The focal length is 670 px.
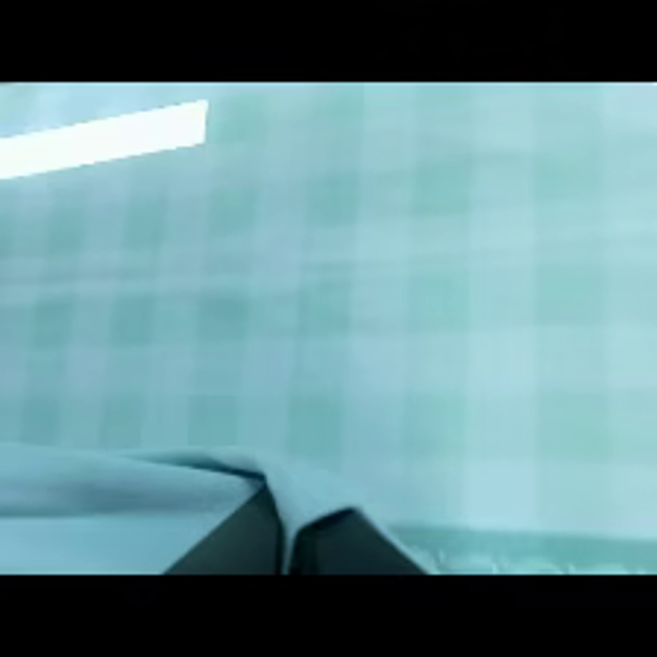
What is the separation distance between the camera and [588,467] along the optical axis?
15.24 inches

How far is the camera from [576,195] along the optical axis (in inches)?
16.77

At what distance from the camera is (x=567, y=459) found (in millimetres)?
392

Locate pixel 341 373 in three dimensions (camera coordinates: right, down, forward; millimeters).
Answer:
(38, 6, 457)

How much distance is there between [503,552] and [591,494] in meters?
0.06

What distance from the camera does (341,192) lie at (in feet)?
1.60

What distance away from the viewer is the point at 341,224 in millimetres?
482

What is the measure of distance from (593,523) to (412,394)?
128mm

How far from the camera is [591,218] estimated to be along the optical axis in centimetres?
42.0

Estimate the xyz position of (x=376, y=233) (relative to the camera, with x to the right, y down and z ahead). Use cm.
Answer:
(6.4, -9.2, 47.0)

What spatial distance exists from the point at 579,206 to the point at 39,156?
45.1cm

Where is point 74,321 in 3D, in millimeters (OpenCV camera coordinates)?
(-172, -36, 551)

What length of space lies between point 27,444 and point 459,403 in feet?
1.10

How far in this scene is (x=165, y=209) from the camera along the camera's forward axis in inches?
21.38

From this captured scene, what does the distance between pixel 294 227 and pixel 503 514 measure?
0.25m

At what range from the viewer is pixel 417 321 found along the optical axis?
1.458 ft

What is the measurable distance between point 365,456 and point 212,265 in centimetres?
18.9

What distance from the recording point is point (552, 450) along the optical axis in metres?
0.40
